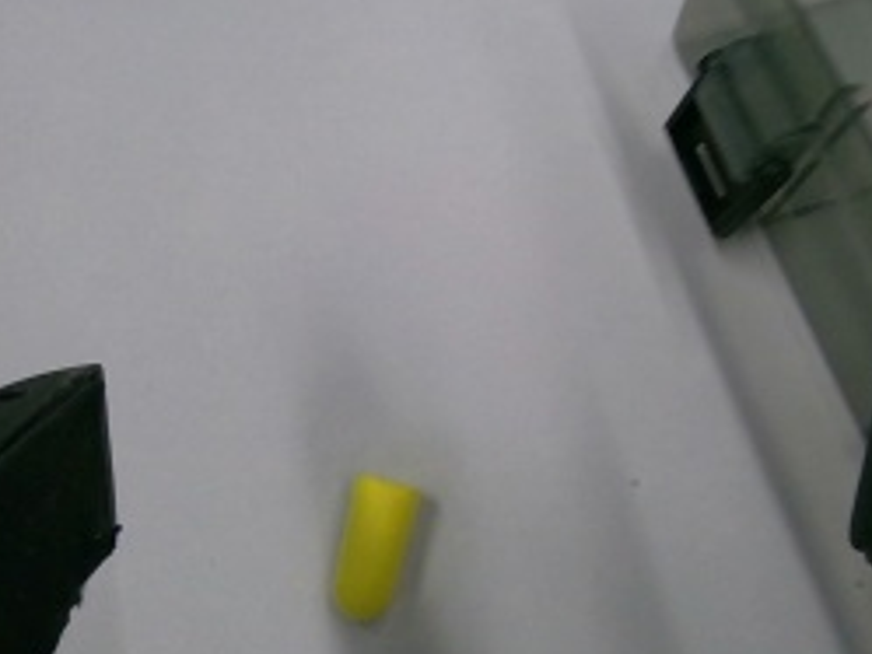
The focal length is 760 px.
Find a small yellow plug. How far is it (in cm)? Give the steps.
Pixel: (376, 547)
Edge pixels: (364, 620), (391, 479)
Apparent size = sqrt((391 - 364)^2 + (620 - 479)^2) = 144 px
Actual size: about 2.5 cm
Depth = focal length * actual size / apparent size = 760 * 2.5 / 144 = 13.2 cm
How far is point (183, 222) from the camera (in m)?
0.166
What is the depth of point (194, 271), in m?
0.163
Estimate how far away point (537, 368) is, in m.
0.150
